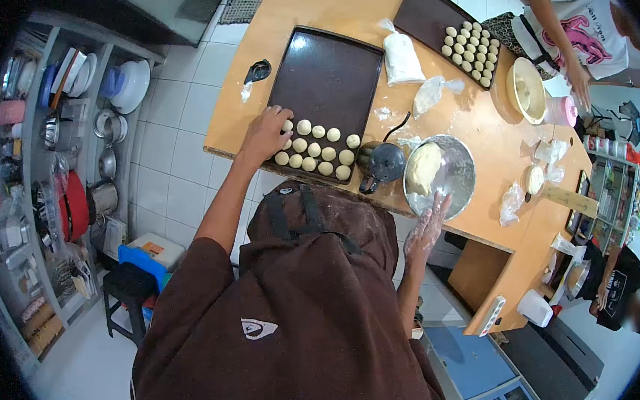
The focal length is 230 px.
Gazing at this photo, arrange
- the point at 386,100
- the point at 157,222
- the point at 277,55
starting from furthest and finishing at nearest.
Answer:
1. the point at 157,222
2. the point at 386,100
3. the point at 277,55

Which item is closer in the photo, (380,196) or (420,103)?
(420,103)

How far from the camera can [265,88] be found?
50.2 cm

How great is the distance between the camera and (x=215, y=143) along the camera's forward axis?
20.93 inches

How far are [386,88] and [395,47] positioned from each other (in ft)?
0.380

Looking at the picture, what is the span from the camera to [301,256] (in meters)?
0.317

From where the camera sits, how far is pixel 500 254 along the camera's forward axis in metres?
1.038

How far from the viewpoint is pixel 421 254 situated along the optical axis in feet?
1.433

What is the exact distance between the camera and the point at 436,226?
1.436 ft

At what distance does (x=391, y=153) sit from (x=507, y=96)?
1.870 feet

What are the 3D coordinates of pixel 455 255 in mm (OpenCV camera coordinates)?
(882, 364, 1267)

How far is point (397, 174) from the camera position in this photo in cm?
46.3

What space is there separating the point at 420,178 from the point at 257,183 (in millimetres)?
1007

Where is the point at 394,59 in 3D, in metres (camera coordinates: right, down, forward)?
(0.184, -0.355, 0.474)

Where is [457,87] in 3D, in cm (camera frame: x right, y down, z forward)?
(40.0, -33.2, 52.2)

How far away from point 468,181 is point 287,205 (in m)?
0.482

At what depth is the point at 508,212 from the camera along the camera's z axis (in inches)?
23.23

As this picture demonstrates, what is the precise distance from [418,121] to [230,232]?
521 millimetres

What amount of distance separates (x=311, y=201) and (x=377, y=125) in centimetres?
26.9

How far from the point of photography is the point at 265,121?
432 millimetres

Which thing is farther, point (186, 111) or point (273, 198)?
point (186, 111)

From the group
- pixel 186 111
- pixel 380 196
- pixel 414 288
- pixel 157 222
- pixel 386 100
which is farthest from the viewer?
pixel 157 222
